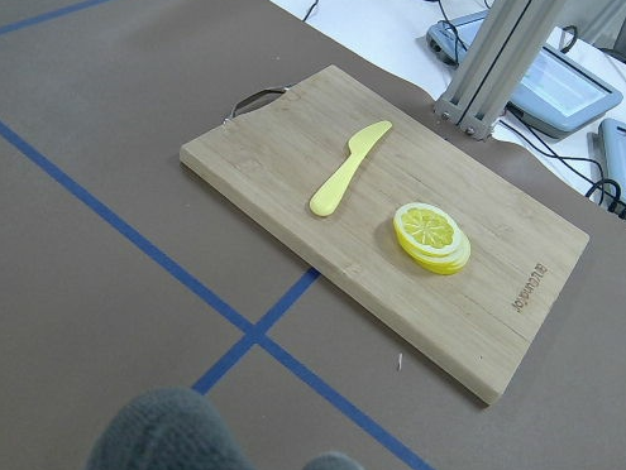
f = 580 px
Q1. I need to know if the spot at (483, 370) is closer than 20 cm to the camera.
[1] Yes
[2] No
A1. 2

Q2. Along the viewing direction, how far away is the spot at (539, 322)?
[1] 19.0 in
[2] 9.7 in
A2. 1

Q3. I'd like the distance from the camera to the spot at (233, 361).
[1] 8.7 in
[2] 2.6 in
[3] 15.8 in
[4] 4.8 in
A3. 3

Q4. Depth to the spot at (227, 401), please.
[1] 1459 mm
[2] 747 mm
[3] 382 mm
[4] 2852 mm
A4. 3

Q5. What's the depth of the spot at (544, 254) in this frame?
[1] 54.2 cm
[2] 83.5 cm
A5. 1

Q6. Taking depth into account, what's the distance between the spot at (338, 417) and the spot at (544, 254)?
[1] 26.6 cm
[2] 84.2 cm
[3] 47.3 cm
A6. 1

